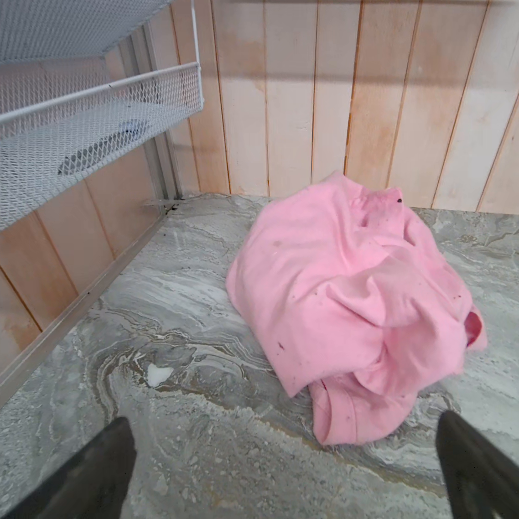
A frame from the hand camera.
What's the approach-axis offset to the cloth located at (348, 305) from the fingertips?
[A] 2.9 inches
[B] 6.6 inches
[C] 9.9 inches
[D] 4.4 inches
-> D
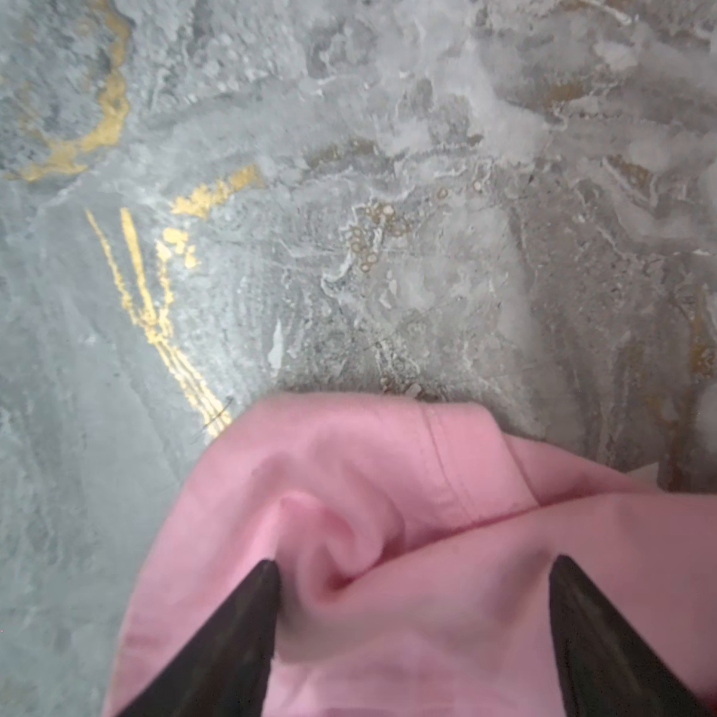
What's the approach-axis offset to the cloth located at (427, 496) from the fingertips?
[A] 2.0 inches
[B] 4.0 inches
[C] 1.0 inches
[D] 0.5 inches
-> D
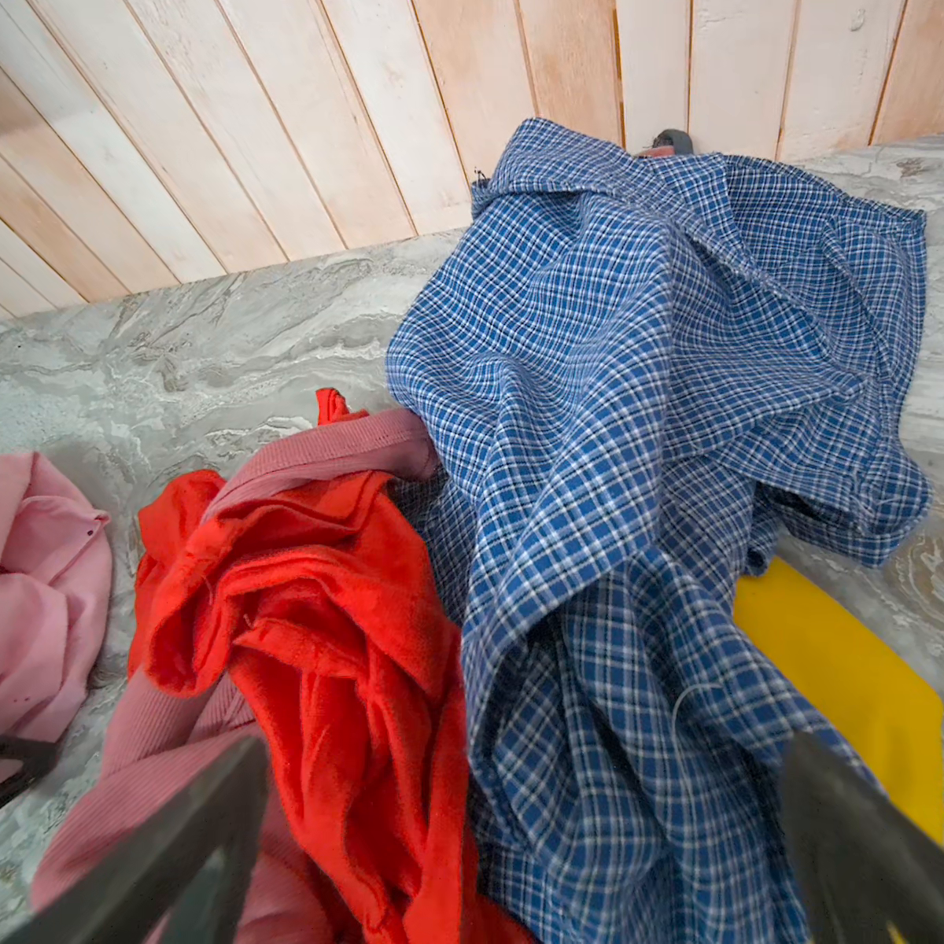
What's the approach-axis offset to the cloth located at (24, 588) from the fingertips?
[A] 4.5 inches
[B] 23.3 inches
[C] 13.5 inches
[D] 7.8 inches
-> D
